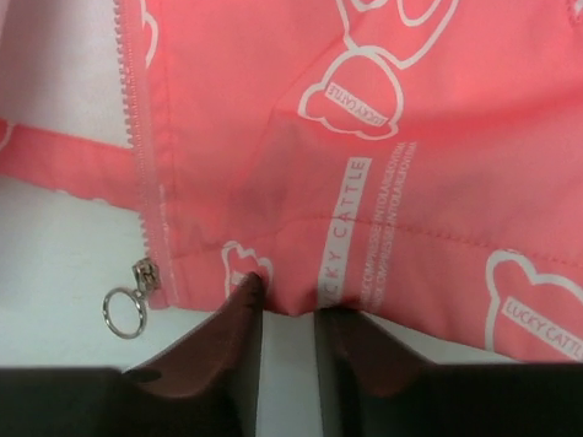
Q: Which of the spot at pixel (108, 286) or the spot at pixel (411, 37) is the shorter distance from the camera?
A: The spot at pixel (411, 37).
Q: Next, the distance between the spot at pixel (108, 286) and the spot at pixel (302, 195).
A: 10.2 cm.
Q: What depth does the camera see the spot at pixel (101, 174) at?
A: 17.7 cm.
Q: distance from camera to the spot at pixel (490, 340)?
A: 11.0 cm.
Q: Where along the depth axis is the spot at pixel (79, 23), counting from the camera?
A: 17.8 cm.
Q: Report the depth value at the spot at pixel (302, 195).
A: 13.2 cm.
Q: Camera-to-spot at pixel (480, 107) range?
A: 11.9 cm.
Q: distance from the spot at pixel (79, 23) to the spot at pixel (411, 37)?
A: 12.5 cm.
